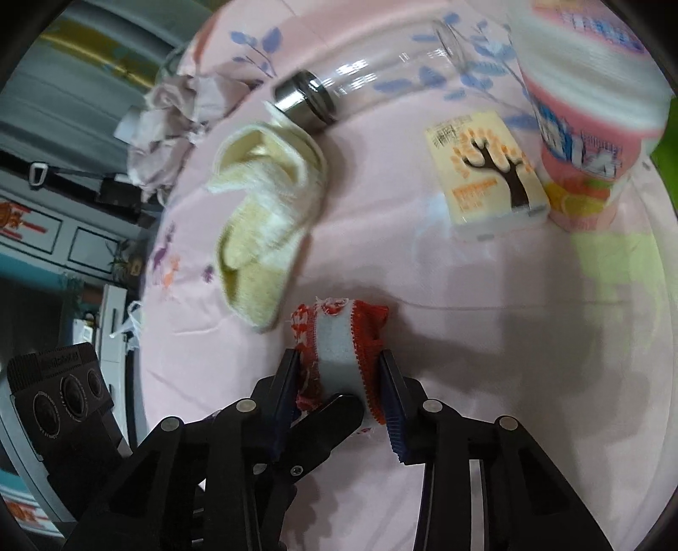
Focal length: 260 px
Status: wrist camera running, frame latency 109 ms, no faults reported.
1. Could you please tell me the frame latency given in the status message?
109 ms.
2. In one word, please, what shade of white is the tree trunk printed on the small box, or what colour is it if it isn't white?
Black.
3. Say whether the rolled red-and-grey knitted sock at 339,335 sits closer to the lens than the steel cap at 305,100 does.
yes
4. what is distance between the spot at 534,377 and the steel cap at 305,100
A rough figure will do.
25 cm
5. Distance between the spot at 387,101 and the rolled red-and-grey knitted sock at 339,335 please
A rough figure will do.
21 cm
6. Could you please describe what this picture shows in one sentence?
A black gripper holds a red and whitish fabric item over a pink cloth-covered surface, with a clear bottle, a pale yellow cloth item, a small box and a pink-and-white container nearby.
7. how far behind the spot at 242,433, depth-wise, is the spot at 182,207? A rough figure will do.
31 cm
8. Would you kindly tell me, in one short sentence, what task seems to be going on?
The gripper seems to be picking up or putting down a small red and whitish fabric item.
